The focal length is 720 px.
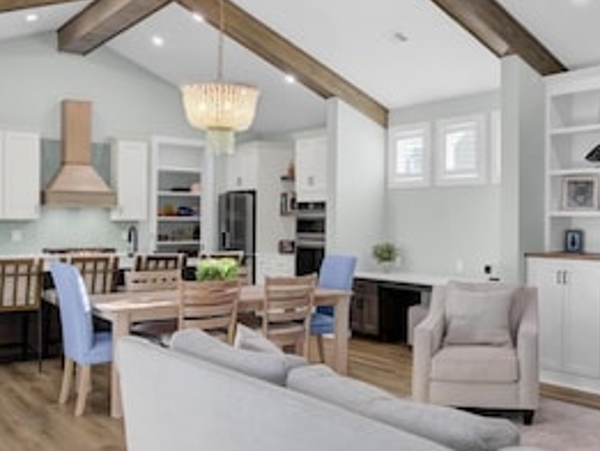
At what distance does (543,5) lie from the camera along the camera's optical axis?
5.00 metres

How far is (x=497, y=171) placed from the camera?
6690 mm

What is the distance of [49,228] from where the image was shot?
9.49 meters

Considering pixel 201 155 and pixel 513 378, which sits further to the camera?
pixel 201 155

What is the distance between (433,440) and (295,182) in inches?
308

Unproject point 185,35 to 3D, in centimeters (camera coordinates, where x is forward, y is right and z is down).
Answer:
(845, -120, -210)

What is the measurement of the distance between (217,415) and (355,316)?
570 centimetres

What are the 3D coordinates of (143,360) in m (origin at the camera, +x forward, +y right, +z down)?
(2.86, -0.56, 0.51)

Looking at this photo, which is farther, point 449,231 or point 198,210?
point 198,210

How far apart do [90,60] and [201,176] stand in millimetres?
1986

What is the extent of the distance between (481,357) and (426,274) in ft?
10.2

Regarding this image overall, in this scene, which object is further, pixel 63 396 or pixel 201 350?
pixel 63 396

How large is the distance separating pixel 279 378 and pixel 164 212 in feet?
26.7

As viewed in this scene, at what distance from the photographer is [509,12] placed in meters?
5.24

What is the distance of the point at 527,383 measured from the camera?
434cm

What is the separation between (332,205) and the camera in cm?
795

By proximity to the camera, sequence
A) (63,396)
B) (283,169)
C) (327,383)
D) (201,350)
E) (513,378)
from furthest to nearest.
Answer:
(283,169)
(63,396)
(513,378)
(201,350)
(327,383)

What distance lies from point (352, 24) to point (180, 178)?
4560 millimetres

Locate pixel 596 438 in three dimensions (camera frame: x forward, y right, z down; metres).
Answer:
(4.03, 1.78, 1.28)

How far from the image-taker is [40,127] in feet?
30.9

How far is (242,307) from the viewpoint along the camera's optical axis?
17.6 feet

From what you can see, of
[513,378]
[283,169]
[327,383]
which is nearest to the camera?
[327,383]

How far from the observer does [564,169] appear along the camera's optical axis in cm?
561
